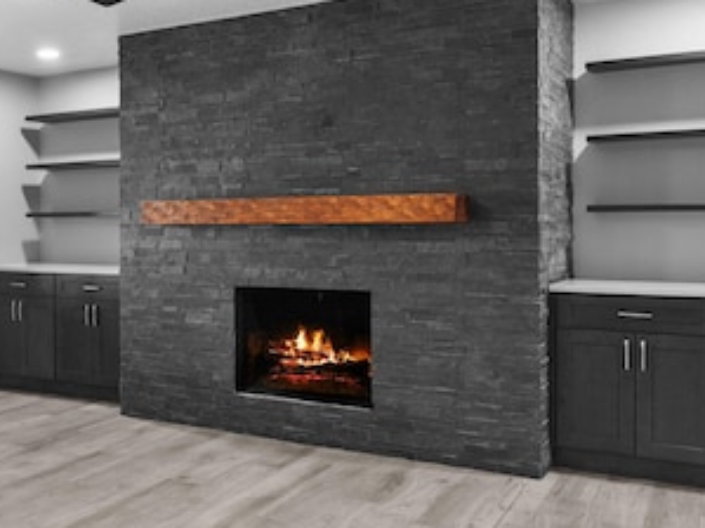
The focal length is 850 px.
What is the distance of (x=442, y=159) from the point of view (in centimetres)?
452

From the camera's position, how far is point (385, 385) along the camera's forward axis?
4.69m

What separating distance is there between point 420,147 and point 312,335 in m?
1.33

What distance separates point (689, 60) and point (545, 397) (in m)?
1.84

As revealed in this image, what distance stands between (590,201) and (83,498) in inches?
122

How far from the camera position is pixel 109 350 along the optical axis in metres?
5.67

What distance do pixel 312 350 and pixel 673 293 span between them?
194 cm

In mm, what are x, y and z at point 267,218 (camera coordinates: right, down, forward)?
(-482, -258, 4795)

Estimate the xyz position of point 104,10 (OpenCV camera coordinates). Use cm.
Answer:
(-140, -145, 468)

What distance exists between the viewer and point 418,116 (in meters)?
4.56

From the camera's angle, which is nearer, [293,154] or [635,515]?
[635,515]

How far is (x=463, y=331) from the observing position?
178 inches

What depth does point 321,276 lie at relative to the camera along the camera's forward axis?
4829 mm

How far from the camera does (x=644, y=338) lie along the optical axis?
173 inches

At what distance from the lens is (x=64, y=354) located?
5.82 meters

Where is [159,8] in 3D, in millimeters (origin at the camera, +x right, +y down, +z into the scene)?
(-1088, -1449, 4694)

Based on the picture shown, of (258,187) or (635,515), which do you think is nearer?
(635,515)

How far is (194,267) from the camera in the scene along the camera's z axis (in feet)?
16.9

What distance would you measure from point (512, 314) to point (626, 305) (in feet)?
1.70

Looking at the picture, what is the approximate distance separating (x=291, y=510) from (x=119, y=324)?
2365mm
